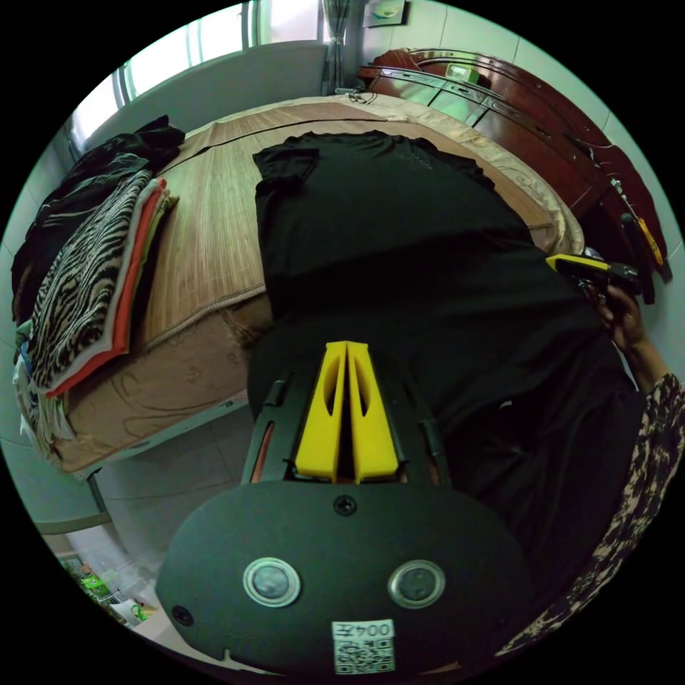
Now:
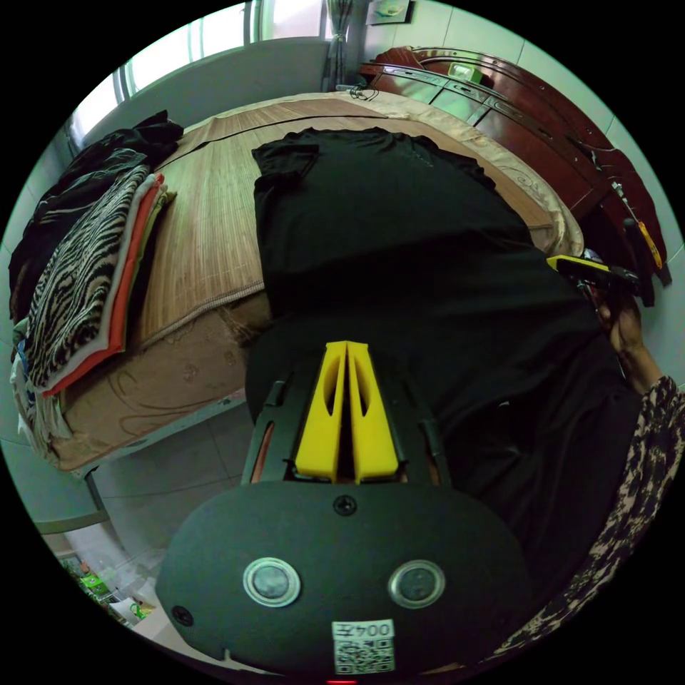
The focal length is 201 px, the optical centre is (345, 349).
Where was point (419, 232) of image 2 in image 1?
[418, 234]
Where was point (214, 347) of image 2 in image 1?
[217, 349]
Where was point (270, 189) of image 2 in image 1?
[271, 193]
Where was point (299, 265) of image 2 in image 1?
[300, 267]
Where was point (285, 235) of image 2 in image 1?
[286, 238]
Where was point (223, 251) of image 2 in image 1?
[226, 254]
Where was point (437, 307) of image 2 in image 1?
[437, 308]
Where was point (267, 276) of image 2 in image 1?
[269, 279]
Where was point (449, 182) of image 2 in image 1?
[448, 183]
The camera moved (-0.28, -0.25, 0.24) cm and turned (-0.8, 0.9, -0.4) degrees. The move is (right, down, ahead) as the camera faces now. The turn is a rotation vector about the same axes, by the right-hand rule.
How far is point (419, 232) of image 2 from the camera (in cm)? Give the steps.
Same point in image 1: (418, 234)
Lens distortion: too large to triangulate
Estimated depth ≈ 26.5 cm
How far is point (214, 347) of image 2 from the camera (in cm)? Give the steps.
Same point in image 1: (217, 349)
Lens distortion: too large to triangulate
Estimated depth ≈ 23.5 cm
